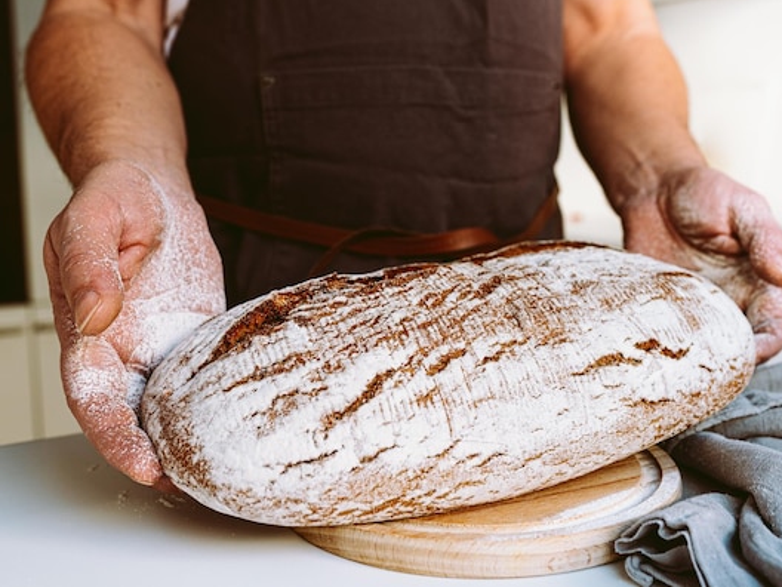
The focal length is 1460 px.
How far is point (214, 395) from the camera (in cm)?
80.0
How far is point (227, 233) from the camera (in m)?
1.15
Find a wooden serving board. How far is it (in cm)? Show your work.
Position in the image: (516, 528)
Edge pixels: (302, 537), (679, 492)
Apparent span = √((679 - 302)² + (537 - 492)²) = 380 px
Real span ≈ 20.9 cm
Depth = focal length · real span / apparent span = 1460 · 20.9 / 380 = 80.3 cm
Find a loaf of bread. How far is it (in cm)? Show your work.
Position in the image: (443, 384)
Edge pixels: (150, 433), (750, 331)
Apparent span = √((750 - 150)² + (433 - 331)²) = 609 px
Real span ≈ 34.5 cm
Depth = focal length · real span / apparent span = 1460 · 34.5 / 609 = 82.7 cm
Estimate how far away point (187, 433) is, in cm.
79.4
